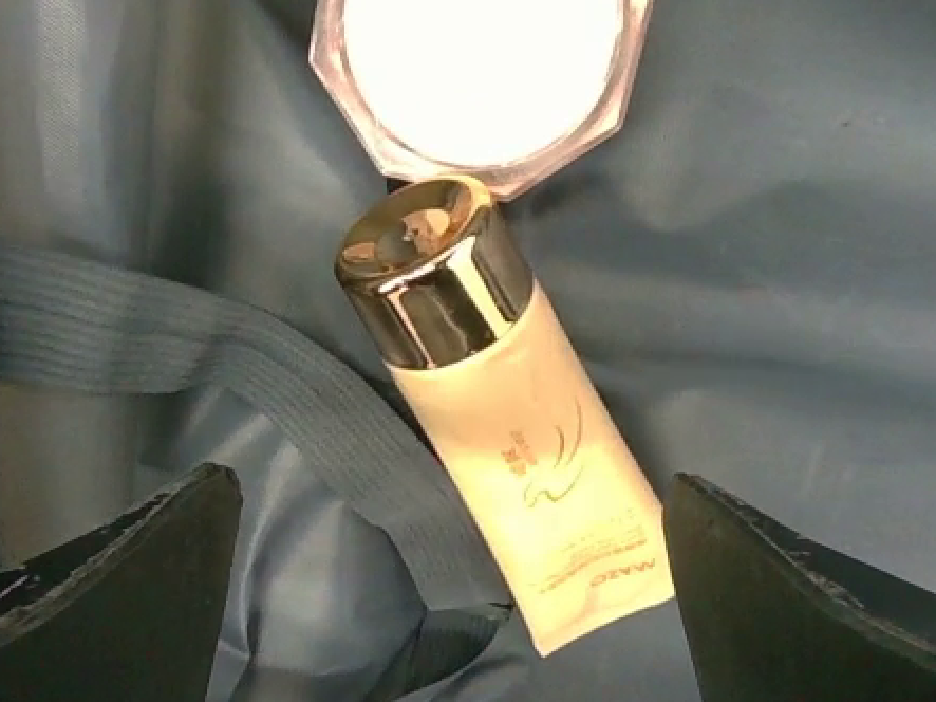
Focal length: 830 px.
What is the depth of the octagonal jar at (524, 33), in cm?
16.3
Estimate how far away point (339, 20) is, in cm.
16.1
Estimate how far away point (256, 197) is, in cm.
17.1
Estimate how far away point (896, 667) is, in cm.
7.1
